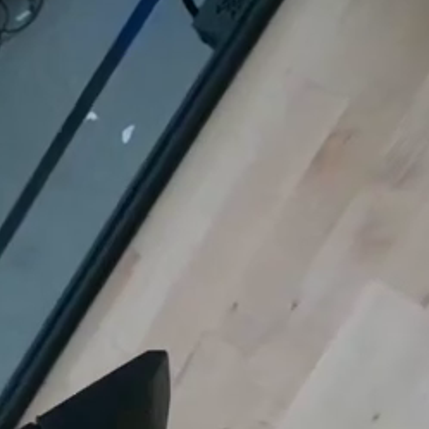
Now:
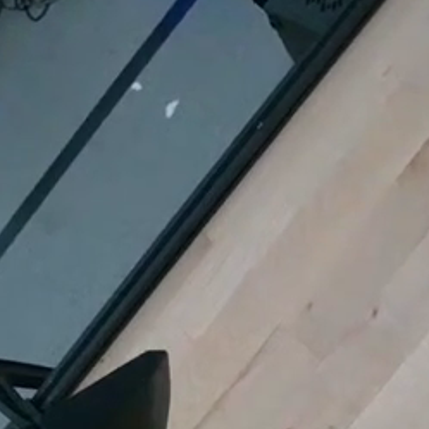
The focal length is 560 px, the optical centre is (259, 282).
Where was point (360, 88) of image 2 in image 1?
[264, 91]
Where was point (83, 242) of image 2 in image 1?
[54, 274]
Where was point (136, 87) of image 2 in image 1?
[92, 116]
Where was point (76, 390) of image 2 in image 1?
[24, 415]
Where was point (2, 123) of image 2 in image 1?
out of view
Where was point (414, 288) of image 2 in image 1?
[329, 277]
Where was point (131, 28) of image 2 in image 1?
[81, 60]
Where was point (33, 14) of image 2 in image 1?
out of view
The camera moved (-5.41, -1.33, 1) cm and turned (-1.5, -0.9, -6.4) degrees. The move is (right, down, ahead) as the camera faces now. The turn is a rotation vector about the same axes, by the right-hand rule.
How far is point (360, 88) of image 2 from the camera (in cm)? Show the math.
Same point in image 1: (264, 91)
Lens distortion: small
Corrected for the turn = (264, 91) rotated by (1.5, 0.9, 6.4) degrees = (295, 77)
Shift in x = 295 − 360 = -65 px
Pixels from centre = 295 − 259 = 36 px
Depth = (focal length × move right − pixels from centre × move ahead) / shift = (560 × (-5.41) − 36 × 1) / (-65) = (-3029.6 − 36) / (-65) = -3065.6 / (-65) = 47.2 cm
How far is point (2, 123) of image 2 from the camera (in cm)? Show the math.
Same point in image 1: out of view, so can't triangulate
Depth ≈ 195.5 cm
